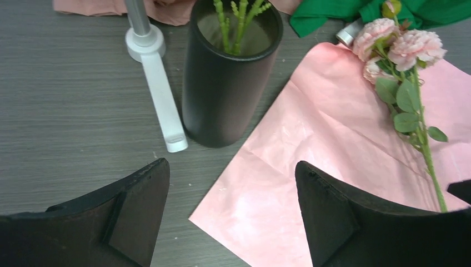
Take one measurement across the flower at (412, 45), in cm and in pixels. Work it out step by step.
True span ≈ 6.4 cm
Edges: (404, 33), (426, 66)
Apparent span = √((426 - 404)² + (66 - 33)²) = 40 px
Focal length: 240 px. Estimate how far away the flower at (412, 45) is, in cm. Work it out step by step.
Distance from the camera = focal length × true span / apparent span = 240 × 6.4 / 40 = 38.4 cm
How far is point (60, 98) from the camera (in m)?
0.350
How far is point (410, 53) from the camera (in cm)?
37.2
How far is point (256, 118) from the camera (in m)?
0.387
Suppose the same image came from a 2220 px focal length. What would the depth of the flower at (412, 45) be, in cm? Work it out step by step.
Distance from the camera = focal length × true span / apparent span = 2220 × 6.4 / 40 = 355.2 cm
